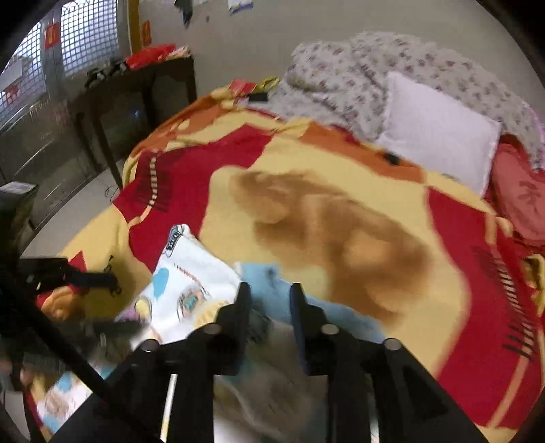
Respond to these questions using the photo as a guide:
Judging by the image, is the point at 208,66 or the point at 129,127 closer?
the point at 208,66

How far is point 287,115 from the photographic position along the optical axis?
0.52 metres

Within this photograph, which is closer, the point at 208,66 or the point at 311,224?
the point at 311,224

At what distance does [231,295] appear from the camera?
0.14 meters

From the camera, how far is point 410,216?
0.701 ft

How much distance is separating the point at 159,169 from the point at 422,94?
2.248ft

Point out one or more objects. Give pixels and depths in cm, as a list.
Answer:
- dark desk (136, 89): 99.7 cm

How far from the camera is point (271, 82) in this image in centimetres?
99.9

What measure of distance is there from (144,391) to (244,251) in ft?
0.47

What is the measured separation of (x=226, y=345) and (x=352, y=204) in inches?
6.96

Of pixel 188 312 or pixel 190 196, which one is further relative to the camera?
pixel 190 196

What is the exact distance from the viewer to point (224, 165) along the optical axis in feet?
0.75

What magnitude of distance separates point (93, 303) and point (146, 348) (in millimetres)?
190

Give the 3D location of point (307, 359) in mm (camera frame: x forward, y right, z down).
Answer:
(70, 15, 49)

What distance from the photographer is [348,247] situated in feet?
0.46

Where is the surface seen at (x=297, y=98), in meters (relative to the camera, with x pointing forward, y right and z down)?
(0.642, 0.105, -0.495)

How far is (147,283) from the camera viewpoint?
7.37 inches

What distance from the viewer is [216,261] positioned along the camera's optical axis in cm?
15.6
